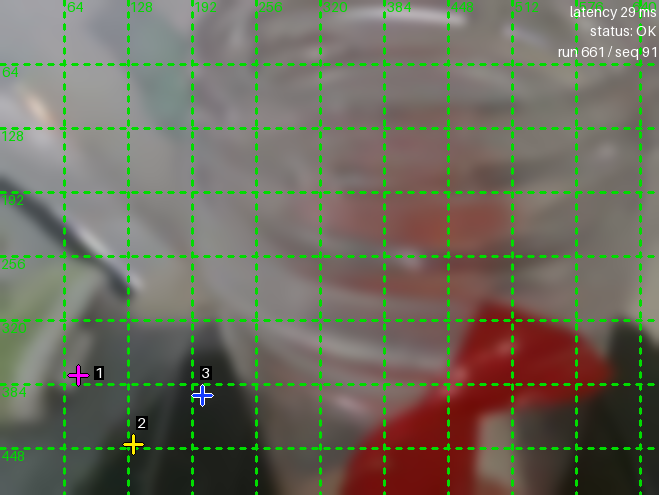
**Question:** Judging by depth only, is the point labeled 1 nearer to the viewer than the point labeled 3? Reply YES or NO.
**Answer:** NO

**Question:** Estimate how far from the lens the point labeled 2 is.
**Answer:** 6.5 cm

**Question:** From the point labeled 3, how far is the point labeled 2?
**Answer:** 0.7 cm

